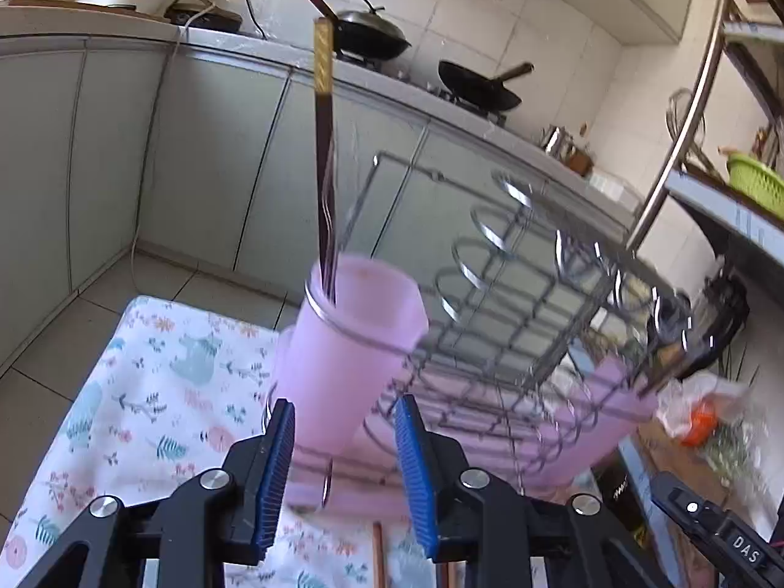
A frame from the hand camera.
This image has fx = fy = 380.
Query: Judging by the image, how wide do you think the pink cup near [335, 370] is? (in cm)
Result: Close to 6 centimeters.
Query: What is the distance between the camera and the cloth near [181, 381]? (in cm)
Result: Close to 28 centimeters.
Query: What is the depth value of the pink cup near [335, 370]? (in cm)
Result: Close to 18 centimeters.
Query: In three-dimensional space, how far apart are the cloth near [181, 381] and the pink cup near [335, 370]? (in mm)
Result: About 167 millimeters apart.
